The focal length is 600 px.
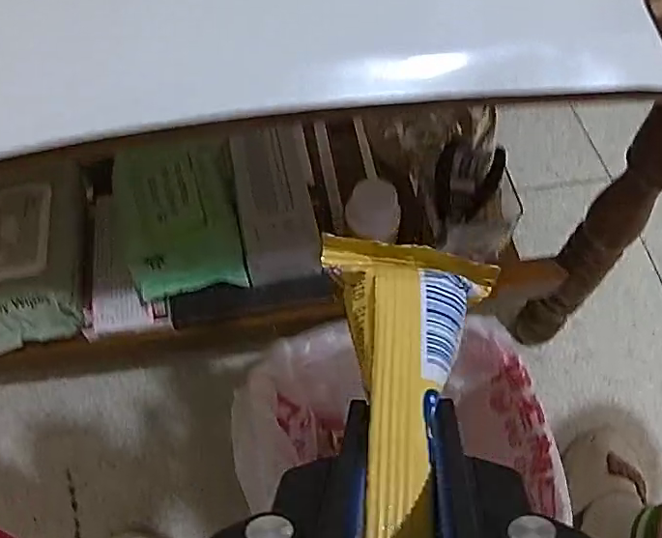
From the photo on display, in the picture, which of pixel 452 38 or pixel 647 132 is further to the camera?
pixel 647 132

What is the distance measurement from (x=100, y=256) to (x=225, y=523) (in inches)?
12.41

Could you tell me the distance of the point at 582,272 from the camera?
0.56 m

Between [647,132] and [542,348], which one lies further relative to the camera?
[542,348]

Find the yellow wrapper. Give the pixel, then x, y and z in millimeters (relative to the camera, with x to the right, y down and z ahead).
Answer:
(401, 392), at (12, 22, 105)

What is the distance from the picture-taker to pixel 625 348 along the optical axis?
0.72 m

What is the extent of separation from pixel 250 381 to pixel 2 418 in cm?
41.7

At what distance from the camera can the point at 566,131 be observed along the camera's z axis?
0.90m

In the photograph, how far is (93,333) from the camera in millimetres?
507

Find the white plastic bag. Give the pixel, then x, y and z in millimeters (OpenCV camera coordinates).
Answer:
[512, 392], at (151, 104, 473)

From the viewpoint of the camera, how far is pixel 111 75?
21.4 cm

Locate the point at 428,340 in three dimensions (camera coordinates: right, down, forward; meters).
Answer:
(0.019, 0.014, 0.112)

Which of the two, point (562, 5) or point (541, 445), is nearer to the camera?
point (562, 5)

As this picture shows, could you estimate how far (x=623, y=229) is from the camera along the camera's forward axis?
1.612ft

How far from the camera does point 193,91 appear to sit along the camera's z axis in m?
0.21

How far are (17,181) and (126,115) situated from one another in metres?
0.38

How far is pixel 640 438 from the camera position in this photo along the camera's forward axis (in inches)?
25.94

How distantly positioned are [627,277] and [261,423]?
1.938ft

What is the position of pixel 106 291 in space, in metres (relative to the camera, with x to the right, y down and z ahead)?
(-0.208, 0.020, 0.520)
